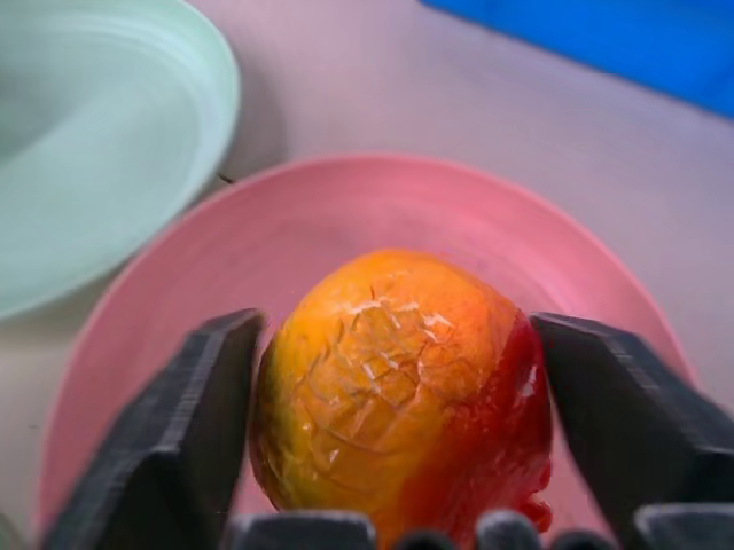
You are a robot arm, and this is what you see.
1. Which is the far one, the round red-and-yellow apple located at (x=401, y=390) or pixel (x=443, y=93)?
Pixel (x=443, y=93).
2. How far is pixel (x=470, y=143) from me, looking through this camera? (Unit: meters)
0.220 m.
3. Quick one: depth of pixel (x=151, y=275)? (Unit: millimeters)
156 mm.
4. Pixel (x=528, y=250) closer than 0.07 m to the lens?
No.
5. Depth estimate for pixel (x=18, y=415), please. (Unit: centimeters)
14.3 cm.
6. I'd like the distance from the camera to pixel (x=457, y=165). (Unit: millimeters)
177 mm.
